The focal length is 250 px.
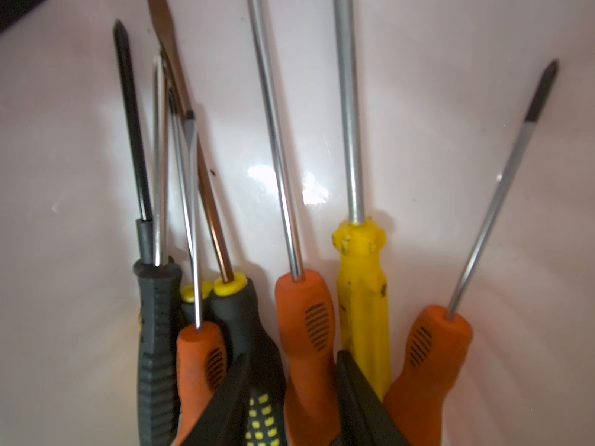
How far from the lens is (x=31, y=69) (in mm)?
74

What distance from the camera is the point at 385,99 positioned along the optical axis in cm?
7.9

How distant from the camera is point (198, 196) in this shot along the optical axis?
9.5cm

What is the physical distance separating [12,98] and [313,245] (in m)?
0.102

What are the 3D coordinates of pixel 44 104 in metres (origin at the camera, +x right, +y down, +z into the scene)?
(-0.079, -0.035, 0.078)

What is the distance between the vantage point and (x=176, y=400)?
10.9 cm

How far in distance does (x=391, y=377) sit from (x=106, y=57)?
0.154 m

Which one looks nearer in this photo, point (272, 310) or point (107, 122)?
point (107, 122)

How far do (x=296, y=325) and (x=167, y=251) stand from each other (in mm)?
58

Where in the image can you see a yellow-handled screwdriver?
[364,293]

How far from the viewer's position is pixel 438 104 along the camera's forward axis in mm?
77

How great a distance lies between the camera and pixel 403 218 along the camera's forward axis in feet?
0.300

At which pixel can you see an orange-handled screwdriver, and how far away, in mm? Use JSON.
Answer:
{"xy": [306, 309], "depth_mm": 92}

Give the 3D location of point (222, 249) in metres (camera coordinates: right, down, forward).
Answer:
(-0.030, 0.010, 0.100)

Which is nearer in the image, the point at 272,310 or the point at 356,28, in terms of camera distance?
the point at 356,28

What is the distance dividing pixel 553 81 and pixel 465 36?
0.093 feet

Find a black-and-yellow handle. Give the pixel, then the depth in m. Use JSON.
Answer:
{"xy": [245, 309], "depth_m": 0.100}

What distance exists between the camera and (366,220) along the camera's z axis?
0.300ft

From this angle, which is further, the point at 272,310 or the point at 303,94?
the point at 272,310

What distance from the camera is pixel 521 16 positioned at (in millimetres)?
68
